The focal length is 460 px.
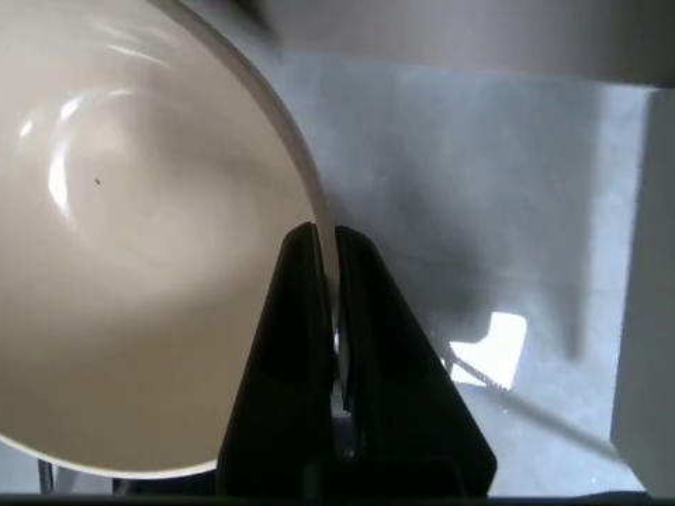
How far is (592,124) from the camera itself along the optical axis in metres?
0.63

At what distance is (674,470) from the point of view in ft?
1.49

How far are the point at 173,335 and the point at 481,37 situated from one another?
49.3cm

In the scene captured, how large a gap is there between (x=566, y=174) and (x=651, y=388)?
0.28 metres

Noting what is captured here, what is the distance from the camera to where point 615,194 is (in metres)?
0.64

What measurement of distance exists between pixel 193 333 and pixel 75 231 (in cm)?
5.9

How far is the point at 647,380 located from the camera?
1.650ft

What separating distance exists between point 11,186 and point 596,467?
0.88 m

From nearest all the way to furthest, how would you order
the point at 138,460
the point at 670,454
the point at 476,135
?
the point at 138,460 → the point at 670,454 → the point at 476,135

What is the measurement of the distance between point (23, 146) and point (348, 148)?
0.55m

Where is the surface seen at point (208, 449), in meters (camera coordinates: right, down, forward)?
(-0.038, 0.058, 0.131)

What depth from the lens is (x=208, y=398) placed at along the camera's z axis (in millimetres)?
143

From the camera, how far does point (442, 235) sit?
68.3 centimetres

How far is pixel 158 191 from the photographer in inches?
6.02

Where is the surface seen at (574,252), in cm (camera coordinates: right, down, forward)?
(32.6, -0.1, 66.9)

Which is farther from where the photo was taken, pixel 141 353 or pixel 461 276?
pixel 461 276

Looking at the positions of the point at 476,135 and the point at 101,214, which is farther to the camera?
the point at 476,135

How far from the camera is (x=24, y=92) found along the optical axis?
0.14 meters

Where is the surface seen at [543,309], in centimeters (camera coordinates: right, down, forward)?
(29.7, 8.3, 69.6)

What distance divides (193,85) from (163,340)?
3.41 inches

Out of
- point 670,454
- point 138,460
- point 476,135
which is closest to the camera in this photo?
point 138,460

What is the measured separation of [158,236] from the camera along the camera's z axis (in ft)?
0.52

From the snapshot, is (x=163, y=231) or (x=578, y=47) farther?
(x=578, y=47)
